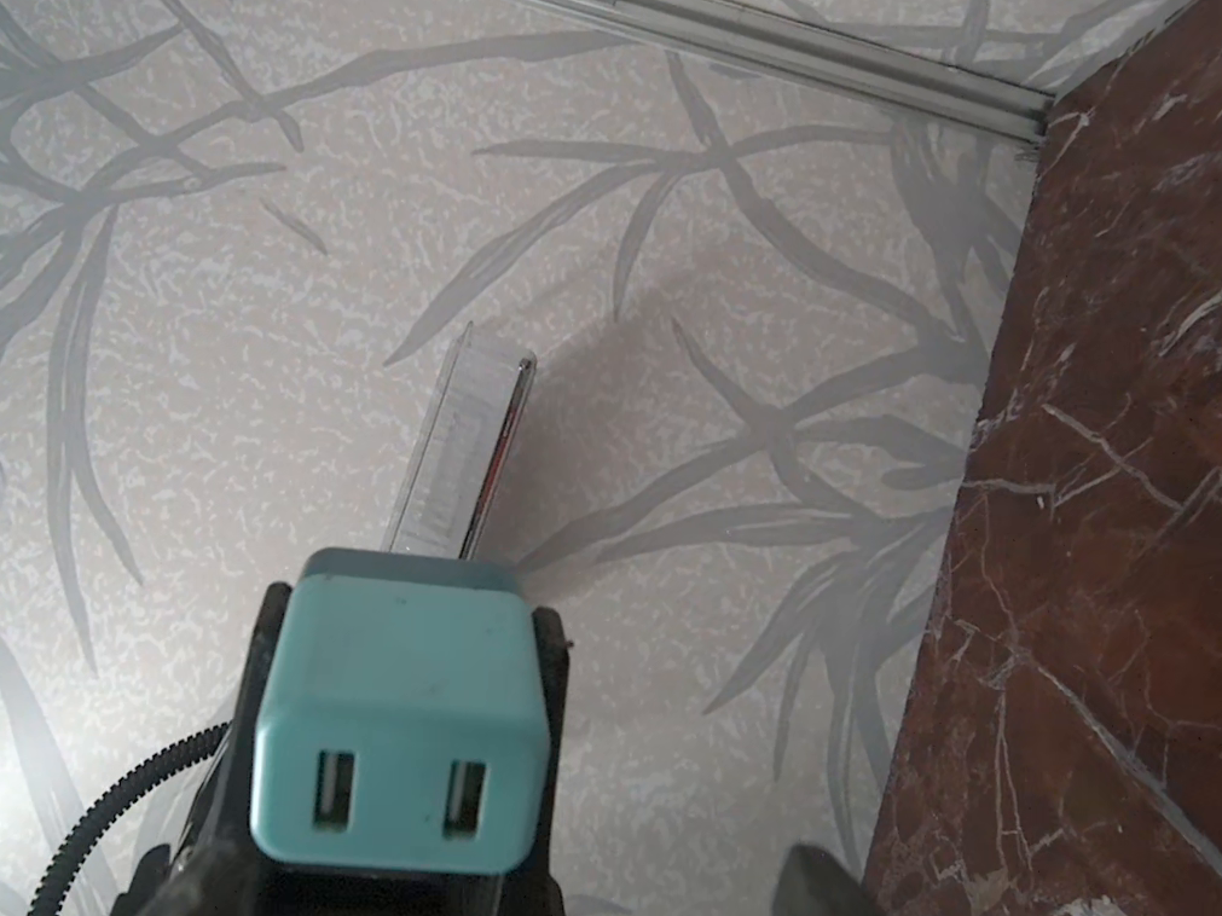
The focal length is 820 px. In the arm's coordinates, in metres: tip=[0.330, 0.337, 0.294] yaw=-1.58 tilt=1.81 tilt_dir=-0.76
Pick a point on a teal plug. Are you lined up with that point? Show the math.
Teal plug: at (401, 734)
Spot straight below the gripper: right of the picture
Error right in the picture ≈ 0.010 m (measured parallel to the ground, though from here the point appears left of the landing spot)
Error up in the picture ≈ 0.012 m
Picture right, in the arm's axes = (cos(yaw), sin(yaw)) = (cos(-1.58), sin(-1.58)) = (-0.009, -1.000)
Picture up, in the arm's axes = (-sin(yaw), cos(yaw)) = (1.000, -0.009)
Move = error right * picture right + error up * picture up = 0.010 * (-0.009, -1.000) + 0.012 * (1.000, -0.009) = (0.012, -0.010) m
Goal = tip + move = (0.330, 0.337) + (0.012, -0.010) = (0.342, 0.327) m
Length of the move = sqrt(0.012^2 + (-0.010)^2) = 0.016 m
Lined up (within 0.02 m)? 0.016 < 0.02, so yes
